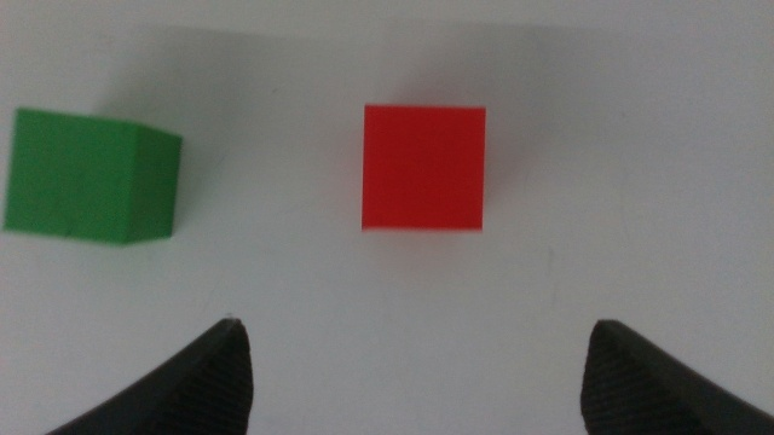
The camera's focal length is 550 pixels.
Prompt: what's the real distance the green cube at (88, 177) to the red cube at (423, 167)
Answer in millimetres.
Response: 135 millimetres

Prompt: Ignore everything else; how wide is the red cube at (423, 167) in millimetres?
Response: 48 millimetres

